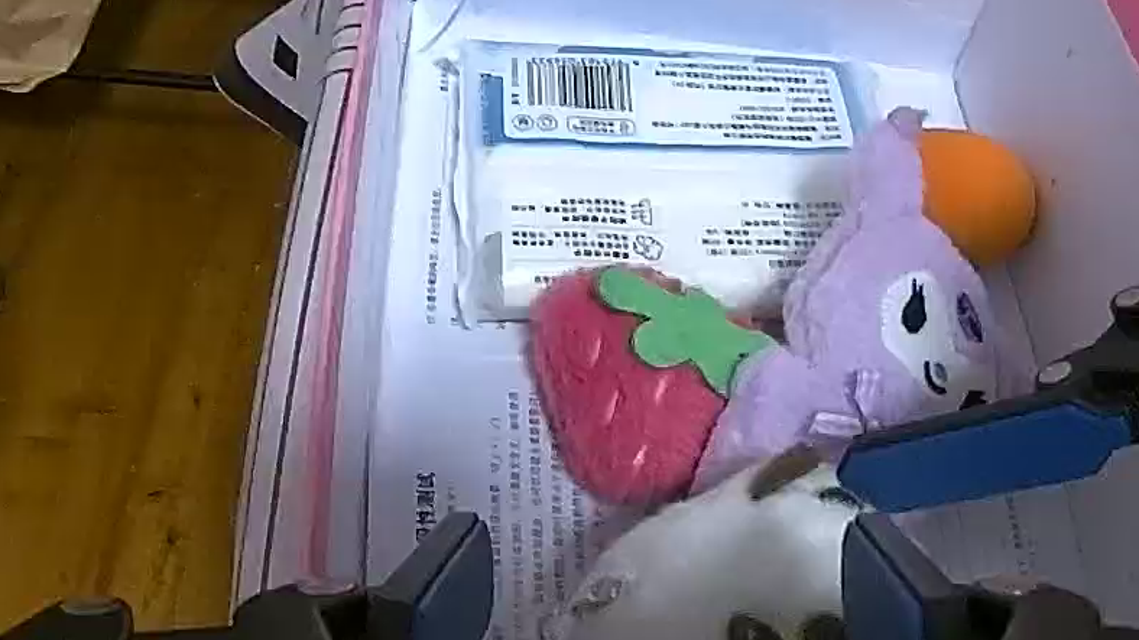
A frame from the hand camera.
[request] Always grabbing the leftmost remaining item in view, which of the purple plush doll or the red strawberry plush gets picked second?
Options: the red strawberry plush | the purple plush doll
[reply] the purple plush doll
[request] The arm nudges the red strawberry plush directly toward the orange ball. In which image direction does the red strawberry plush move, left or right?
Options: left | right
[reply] right
